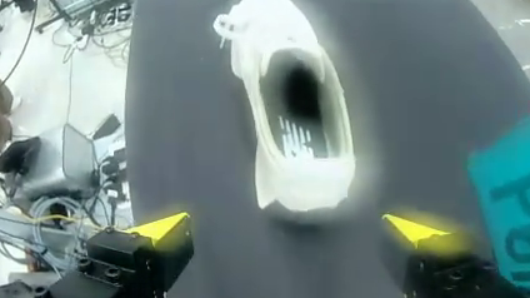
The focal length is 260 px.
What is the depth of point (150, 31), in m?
0.355
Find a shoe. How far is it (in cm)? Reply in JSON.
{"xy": [295, 144], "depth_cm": 25.2}
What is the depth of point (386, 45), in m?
0.364
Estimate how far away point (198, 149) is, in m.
0.281
